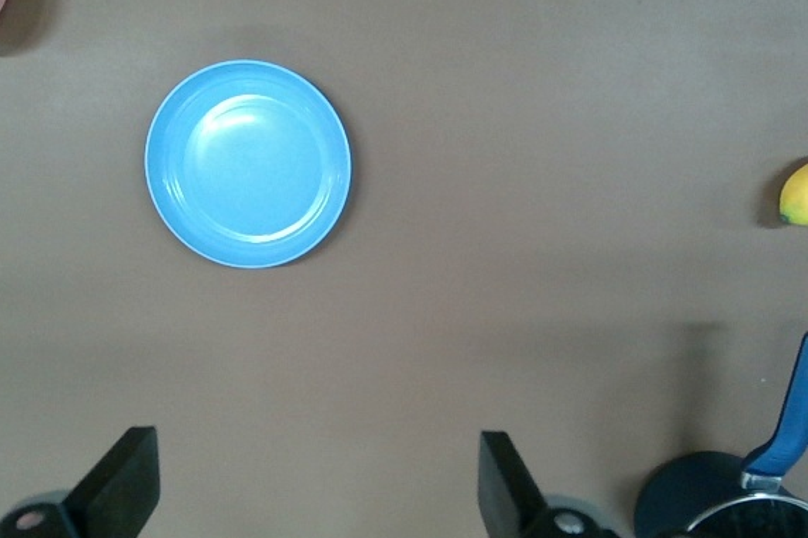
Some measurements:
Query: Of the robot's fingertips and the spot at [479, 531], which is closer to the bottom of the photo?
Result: The spot at [479, 531]
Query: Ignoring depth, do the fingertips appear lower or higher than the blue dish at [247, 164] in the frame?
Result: Lower
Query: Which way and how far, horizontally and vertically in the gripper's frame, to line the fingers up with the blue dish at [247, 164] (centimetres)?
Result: Left 9.7 centimetres, up 9.5 centimetres
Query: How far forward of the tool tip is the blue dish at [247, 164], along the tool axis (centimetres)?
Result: 39.7 centimetres
